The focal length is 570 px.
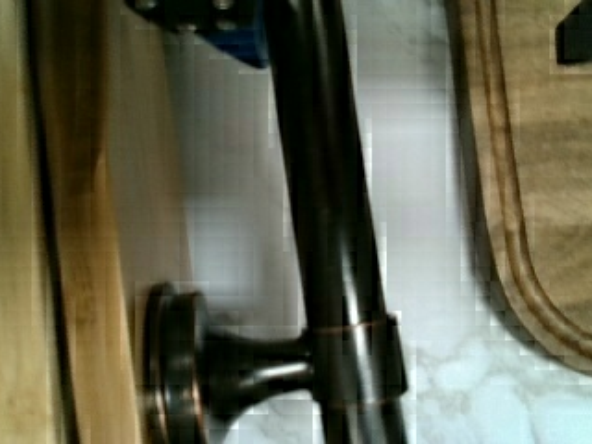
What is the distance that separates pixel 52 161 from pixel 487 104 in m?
0.171

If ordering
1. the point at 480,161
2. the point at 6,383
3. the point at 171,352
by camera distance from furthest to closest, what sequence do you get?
the point at 480,161 > the point at 171,352 > the point at 6,383

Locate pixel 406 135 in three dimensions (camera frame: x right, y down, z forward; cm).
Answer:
(4.6, -3.6, 23.7)

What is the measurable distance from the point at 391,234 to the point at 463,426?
82 mm

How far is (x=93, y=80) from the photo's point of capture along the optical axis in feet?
0.364

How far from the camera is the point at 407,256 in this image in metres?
0.234

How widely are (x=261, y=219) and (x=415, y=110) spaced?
0.258ft

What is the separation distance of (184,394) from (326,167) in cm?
6.3

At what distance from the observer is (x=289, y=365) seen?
0.461 ft

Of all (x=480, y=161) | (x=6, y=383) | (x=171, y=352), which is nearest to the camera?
(x=6, y=383)

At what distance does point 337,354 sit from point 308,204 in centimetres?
3.6

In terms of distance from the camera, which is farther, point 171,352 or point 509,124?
point 509,124

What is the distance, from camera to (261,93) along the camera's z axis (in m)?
0.238

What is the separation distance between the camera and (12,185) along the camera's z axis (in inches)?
3.99

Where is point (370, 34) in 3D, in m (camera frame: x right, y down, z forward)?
(0.032, -0.079, 0.240)

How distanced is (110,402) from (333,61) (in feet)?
0.290

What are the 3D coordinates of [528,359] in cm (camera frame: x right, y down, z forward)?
(9.4, 5.6, 23.3)

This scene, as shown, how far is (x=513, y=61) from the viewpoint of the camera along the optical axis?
0.226 metres

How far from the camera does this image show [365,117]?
237 millimetres

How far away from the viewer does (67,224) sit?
107 mm

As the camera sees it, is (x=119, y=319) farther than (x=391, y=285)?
No

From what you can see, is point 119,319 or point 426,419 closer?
point 119,319

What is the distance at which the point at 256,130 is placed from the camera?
9.31 inches
